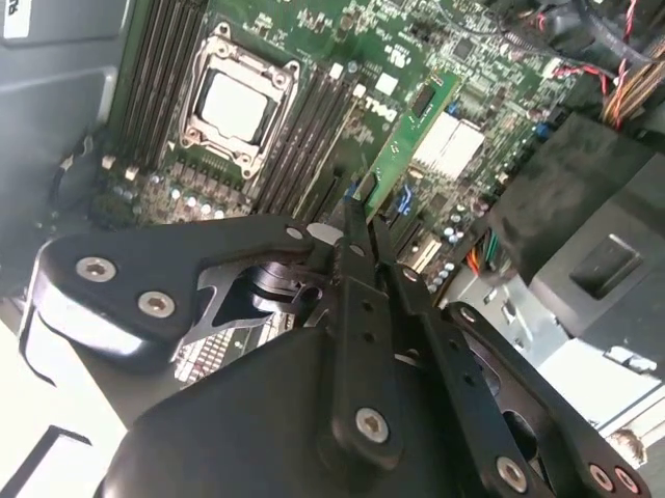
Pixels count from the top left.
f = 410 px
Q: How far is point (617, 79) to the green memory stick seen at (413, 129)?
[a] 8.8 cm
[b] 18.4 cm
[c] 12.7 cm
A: b
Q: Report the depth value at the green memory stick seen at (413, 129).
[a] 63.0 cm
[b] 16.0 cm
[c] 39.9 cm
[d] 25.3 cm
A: b
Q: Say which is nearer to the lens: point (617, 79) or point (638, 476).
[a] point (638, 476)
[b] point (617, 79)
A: a
